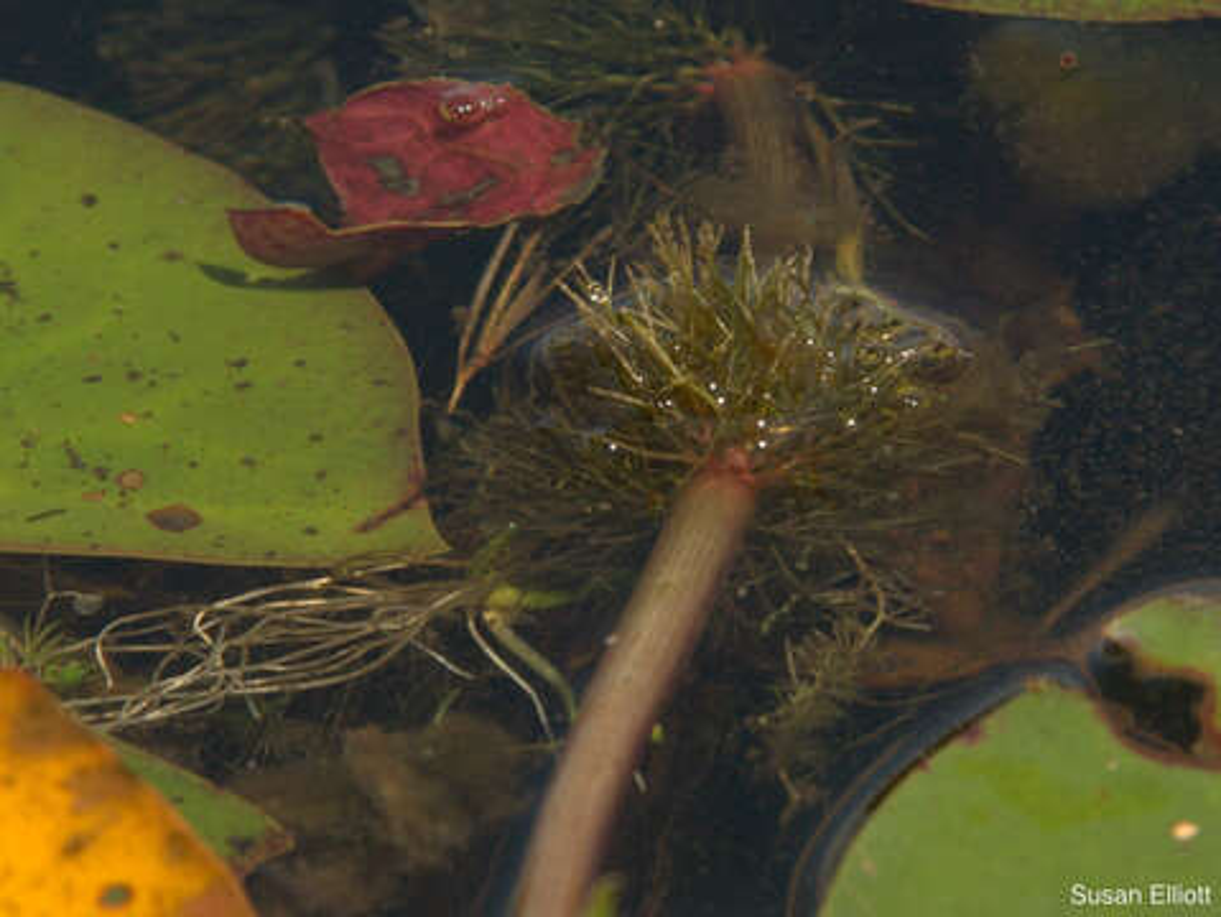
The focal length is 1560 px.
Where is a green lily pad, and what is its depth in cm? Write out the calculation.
Position in the image: (212, 811)
Edge pixels: (108, 739), (279, 854)
Span in pixels = sqrt((279 - 108)^2 + (854 - 739)^2) = 206 px
Physical span: about 2.6 cm
Depth = focal length * physical span / span in pixels = 1560 * 2.6 / 206 = 19.7 cm
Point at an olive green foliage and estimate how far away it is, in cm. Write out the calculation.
Position in the image: (704, 406)
Edge pixels: (475, 426), (975, 462)
Span in pixels = sqrt((975 - 475)^2 + (462 - 426)^2) = 501 px
Physical span: about 7.5 cm
Depth = focal length * physical span / span in pixels = 1560 * 7.5 / 501 = 23.4 cm
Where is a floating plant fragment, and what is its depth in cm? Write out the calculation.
Position in the image: (424, 174)
Edge pixels: (233, 227), (579, 128)
Span in pixels = sqrt((579 - 233)^2 + (227 - 128)^2) = 360 px
Physical span: about 5.9 cm
Depth = focal length * physical span / span in pixels = 1560 * 5.9 / 360 = 25.6 cm
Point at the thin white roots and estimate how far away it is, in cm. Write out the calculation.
Position in the image: (266, 640)
Edge pixels: (72, 701), (480, 594)
Span in pixels = sqrt((480 - 72)^2 + (701 - 594)^2) = 422 px
Physical span: about 6.4 cm
Depth = focal length * physical span / span in pixels = 1560 * 6.4 / 422 = 23.7 cm
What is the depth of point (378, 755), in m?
0.223
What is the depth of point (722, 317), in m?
0.231
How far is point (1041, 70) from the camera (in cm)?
27.2
